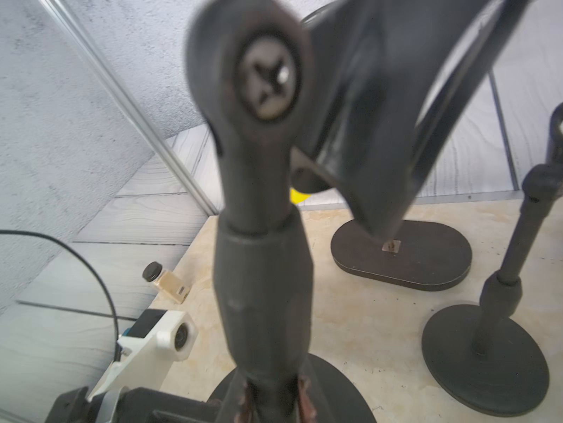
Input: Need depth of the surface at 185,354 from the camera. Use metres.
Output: 0.200 m
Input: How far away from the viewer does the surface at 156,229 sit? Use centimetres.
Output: 63.8 cm
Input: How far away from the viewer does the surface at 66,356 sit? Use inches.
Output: 17.6 in
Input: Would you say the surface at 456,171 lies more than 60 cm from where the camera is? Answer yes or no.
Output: No
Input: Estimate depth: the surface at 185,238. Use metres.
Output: 0.710 m
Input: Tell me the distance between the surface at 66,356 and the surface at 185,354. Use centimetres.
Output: 45.1 cm
